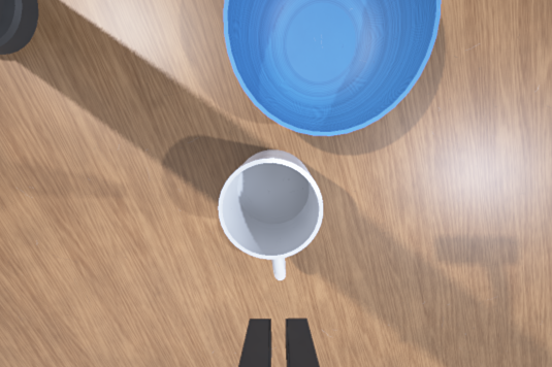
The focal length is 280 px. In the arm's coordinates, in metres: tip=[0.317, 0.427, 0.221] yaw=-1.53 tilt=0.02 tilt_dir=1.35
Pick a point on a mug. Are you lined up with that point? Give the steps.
Mug: at (270, 207)
Going straight down, the gripper lands at: (279, 214)
Gap right in the image ≈ -0.009 m
Gap up in the image ≈ 0.007 m
Image right, in the arm's axes = (cos(yaw), sin(yaw)) = (cos(-1.53), sin(-1.53)) = (0.041, -0.999)
Image up, in the arm's axes = (-sin(yaw), cos(yaw)) = (0.999, 0.041)
Move = gap right × image right + gap up × image up = -0.009 × (0.041, -0.999) + 0.007 × (0.999, 0.041) = (0.007, 0.009) m
Target = tip + move = (0.317, 0.427) + (0.007, 0.009) = (0.324, 0.436) m
Length of the move = √(0.007² + 0.009²) = 0.011 m
Lined up (within 0.02 m)? 0.011 < 0.02, so yes
